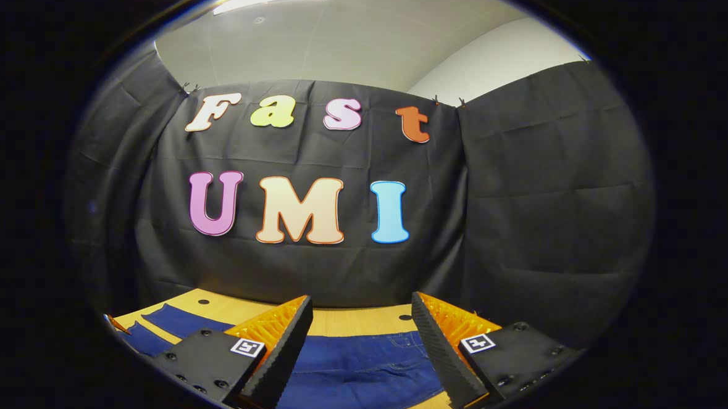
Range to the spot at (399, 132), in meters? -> It's roughly 0.929 m from the lens.
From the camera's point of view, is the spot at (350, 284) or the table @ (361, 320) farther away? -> It would be the spot at (350, 284).
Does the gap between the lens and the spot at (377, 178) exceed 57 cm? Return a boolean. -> True
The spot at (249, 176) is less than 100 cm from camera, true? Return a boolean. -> True
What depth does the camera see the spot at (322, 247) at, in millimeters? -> Close to 787 mm.
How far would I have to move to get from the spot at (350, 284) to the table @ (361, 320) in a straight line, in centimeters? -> Just about 19.3 cm.
